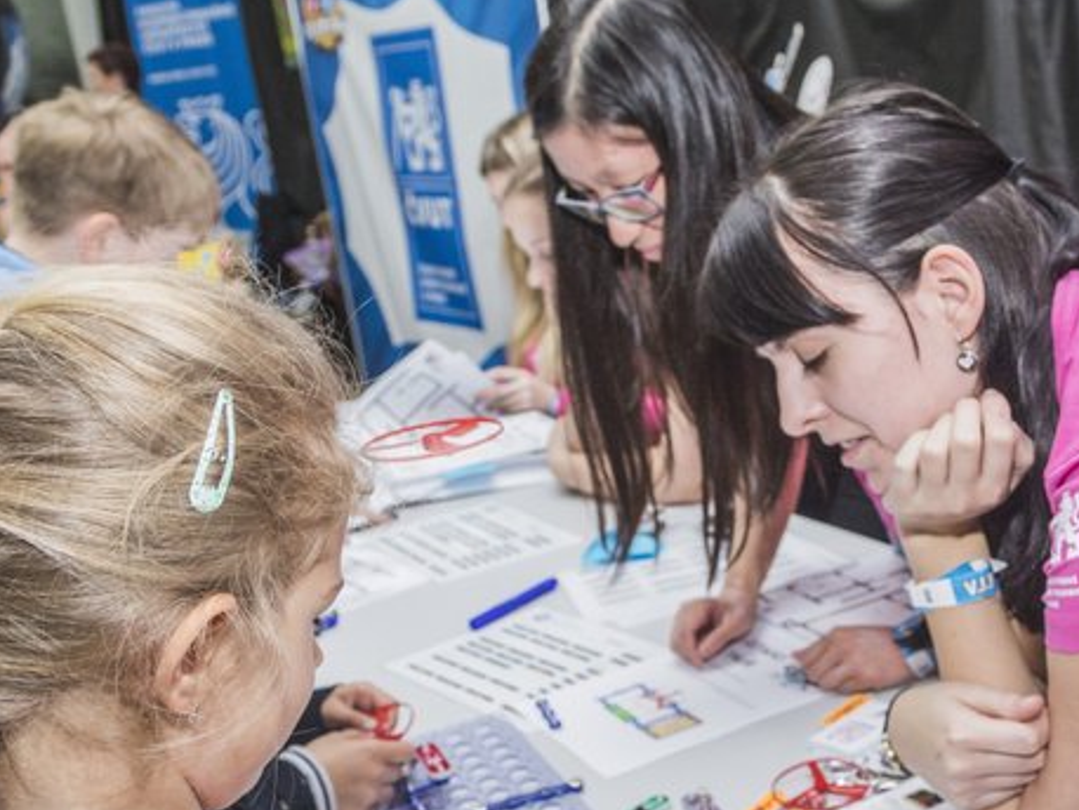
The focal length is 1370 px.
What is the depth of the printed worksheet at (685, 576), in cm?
178.0
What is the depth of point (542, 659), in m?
1.568
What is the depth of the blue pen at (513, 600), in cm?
172.7
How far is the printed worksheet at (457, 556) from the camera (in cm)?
202.1
